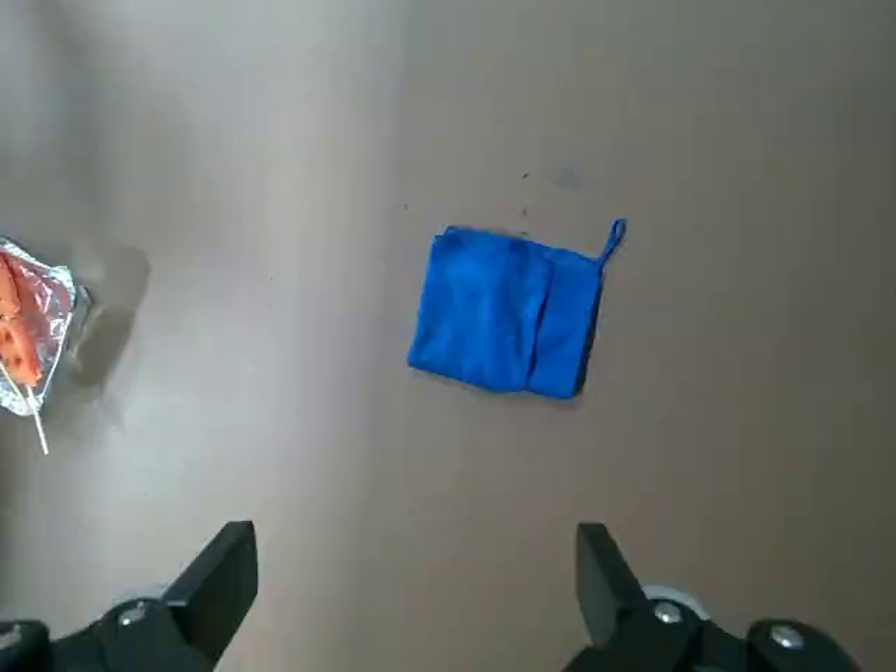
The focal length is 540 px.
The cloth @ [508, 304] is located 39.1 centimetres from the end effector's fingertips.
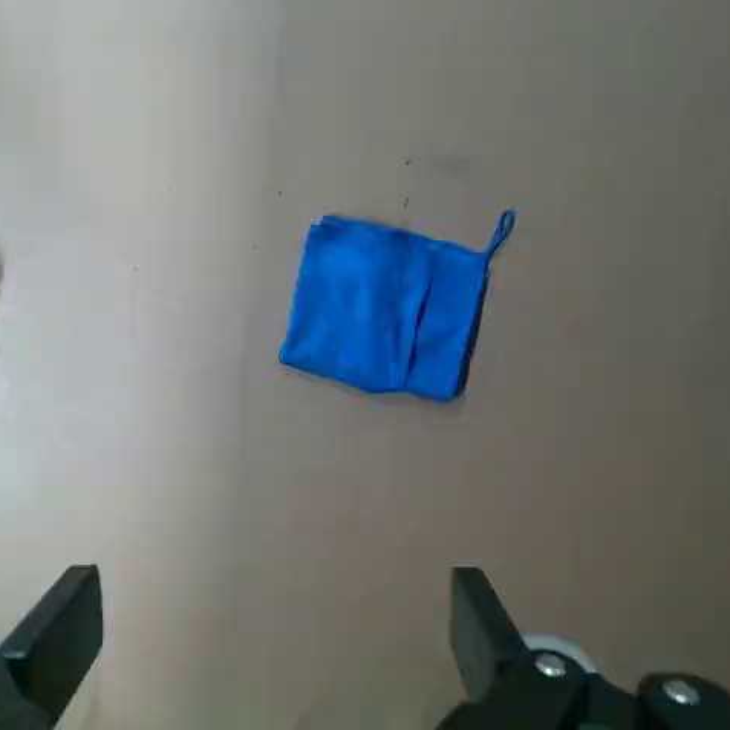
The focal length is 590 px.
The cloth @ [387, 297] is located 41.4 centimetres from the end effector's fingertips.
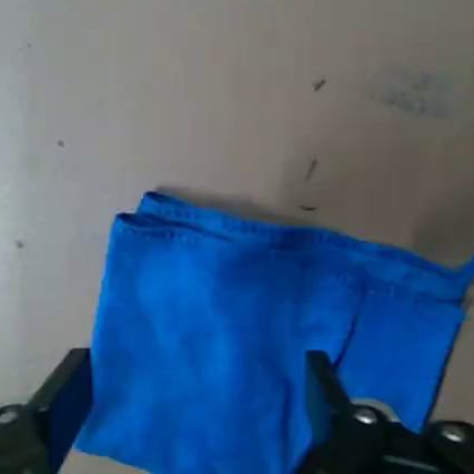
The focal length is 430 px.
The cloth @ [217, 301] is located 4.5 centimetres from the end effector's fingertips.
